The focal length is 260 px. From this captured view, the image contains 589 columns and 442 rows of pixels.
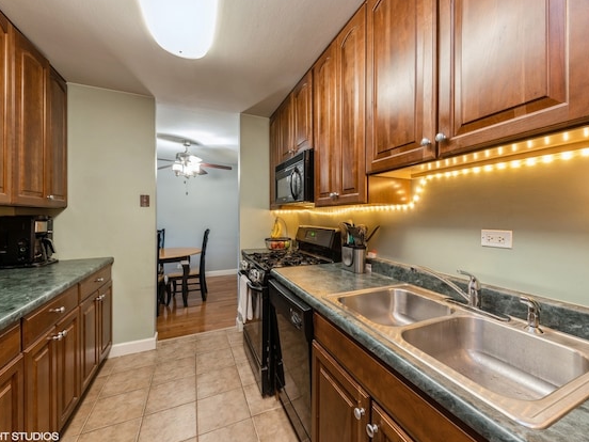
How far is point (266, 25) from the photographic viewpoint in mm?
1587

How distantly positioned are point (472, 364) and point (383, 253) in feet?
2.81

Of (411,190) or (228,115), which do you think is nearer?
(411,190)

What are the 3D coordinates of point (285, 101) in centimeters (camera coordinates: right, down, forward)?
(-8, -117, 260)

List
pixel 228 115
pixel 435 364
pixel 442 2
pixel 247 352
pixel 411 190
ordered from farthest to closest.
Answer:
pixel 228 115 → pixel 247 352 → pixel 411 190 → pixel 442 2 → pixel 435 364

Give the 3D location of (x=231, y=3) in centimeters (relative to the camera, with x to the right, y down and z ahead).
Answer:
(-33, -116, 143)

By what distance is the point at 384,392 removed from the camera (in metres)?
0.83

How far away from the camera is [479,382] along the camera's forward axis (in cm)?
90

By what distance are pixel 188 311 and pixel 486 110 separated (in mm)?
3828

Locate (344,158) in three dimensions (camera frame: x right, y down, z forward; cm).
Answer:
(31, -38, 160)

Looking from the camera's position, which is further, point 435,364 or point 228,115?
point 228,115

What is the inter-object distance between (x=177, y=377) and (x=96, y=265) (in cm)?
110

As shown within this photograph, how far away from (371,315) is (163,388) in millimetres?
1744

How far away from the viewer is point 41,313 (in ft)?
4.50

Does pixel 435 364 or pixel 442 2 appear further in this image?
pixel 442 2

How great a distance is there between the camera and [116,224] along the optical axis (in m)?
2.57

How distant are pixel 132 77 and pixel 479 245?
9.01ft

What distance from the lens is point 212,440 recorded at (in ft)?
5.22

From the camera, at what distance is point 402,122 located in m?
1.15

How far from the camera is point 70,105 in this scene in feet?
7.96

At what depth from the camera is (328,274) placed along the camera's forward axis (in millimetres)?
1704

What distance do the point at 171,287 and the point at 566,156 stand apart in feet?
14.7

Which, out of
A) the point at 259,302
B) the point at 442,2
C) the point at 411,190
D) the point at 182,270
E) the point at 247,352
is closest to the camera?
the point at 442,2
